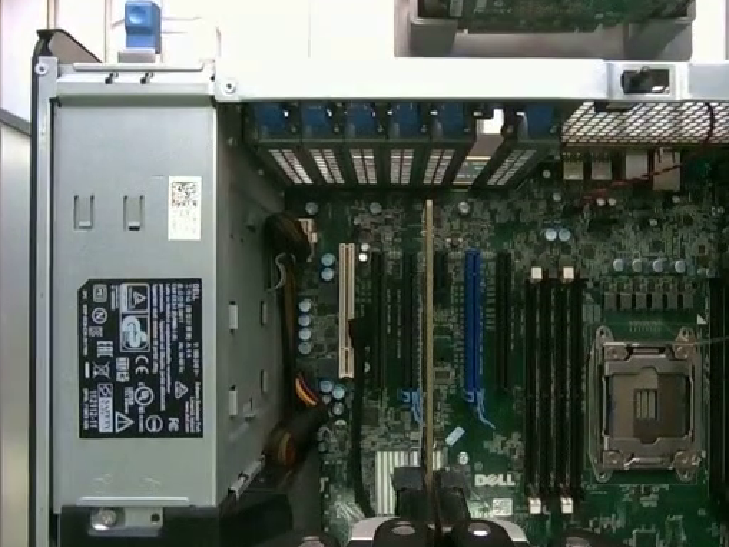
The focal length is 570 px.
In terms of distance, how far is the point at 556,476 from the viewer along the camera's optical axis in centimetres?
35.6

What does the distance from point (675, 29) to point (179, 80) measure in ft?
1.023

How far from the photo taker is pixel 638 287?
14.27 inches

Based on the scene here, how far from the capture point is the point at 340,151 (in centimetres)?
28.6

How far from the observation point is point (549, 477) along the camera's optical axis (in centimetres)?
35.5

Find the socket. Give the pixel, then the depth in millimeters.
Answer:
(646, 404), 357 millimeters

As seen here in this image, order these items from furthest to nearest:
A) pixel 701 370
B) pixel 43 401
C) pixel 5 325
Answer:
1. pixel 5 325
2. pixel 701 370
3. pixel 43 401

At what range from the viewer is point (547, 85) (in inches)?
8.78

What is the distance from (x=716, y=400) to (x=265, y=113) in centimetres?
33.2

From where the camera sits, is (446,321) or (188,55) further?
(446,321)

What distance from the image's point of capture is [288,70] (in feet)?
0.745

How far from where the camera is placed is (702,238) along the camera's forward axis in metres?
0.363

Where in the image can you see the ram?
[428,334]

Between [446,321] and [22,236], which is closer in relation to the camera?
[446,321]

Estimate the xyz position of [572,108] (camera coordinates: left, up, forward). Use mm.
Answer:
(-98, 78, 264)

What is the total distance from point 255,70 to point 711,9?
1.142 feet

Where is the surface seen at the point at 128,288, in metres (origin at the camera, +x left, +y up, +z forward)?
(0.094, -0.006, 0.231)

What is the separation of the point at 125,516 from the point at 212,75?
0.181 m

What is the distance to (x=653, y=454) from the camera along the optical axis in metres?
0.352
